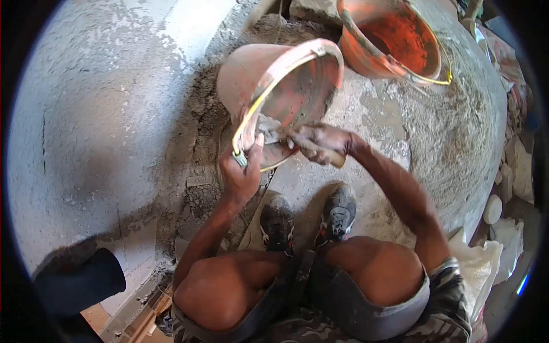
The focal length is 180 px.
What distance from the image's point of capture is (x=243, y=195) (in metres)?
0.28

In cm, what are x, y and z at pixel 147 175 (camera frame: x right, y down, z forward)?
(-37.5, 1.5, 40.6)

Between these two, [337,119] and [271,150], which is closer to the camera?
[271,150]

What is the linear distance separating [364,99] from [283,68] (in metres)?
0.35

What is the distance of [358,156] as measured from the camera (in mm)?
330

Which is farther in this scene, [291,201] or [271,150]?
[291,201]

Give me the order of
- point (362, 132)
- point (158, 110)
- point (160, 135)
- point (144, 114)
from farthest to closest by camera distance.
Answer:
point (362, 132)
point (160, 135)
point (158, 110)
point (144, 114)

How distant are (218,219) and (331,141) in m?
0.26

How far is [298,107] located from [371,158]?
24.8 centimetres

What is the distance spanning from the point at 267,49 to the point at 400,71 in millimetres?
266

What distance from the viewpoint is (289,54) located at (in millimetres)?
205

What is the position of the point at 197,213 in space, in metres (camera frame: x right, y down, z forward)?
(-0.296, 0.162, 0.590)

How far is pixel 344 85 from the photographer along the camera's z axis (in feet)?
1.45

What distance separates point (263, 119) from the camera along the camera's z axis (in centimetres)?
42.3

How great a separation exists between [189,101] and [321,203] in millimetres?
502

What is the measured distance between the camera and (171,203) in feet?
1.78

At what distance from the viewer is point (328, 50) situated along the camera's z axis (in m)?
0.25

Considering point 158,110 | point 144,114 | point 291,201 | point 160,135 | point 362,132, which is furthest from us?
point 291,201

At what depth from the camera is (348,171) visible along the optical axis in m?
0.49

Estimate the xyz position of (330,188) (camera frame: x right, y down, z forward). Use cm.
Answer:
(15.9, 5.6, 51.1)

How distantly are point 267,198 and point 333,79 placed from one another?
15.32 inches

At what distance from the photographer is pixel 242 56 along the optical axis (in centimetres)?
29.0

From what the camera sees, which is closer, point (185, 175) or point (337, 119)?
point (337, 119)
